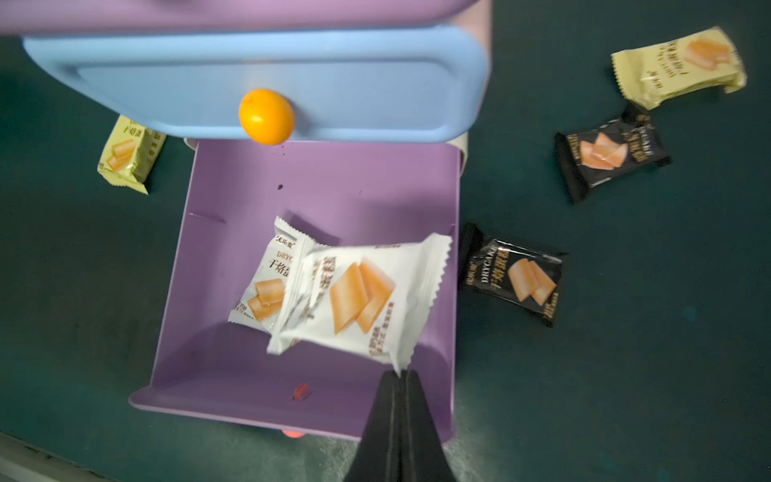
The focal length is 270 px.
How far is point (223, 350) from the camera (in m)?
0.228
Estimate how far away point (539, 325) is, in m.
0.208
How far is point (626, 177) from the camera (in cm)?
22.0
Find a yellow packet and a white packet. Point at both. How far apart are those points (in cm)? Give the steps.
Yellow packet: pixel (662, 71), depth ≈ 21.6 cm
White packet: pixel (261, 303), depth ≈ 22.4 cm
Offset across the image ≈ 37.0 cm
Depth offset = 22.4 - 21.6 = 0.8 cm
Distance = √(offset across the image² + depth offset²) = √(37.0² + 0.8²) = 37.0 cm
